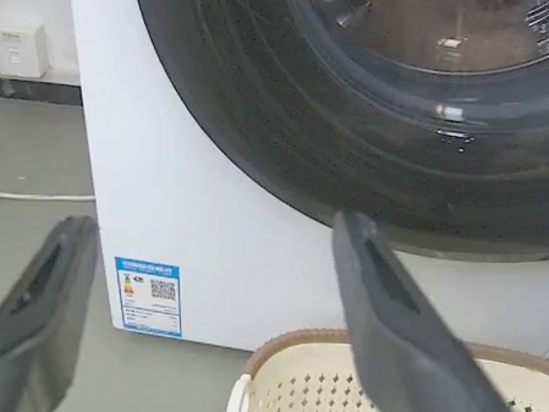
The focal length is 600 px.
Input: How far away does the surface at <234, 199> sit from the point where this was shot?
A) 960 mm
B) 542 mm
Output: B
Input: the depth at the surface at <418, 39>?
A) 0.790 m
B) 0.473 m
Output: B
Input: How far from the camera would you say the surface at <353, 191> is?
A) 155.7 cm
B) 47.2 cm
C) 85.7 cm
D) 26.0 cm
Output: B
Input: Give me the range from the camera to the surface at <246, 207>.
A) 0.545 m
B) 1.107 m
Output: A
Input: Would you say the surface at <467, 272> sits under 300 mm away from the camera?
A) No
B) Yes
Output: A
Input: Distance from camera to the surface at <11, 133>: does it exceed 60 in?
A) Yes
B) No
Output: B
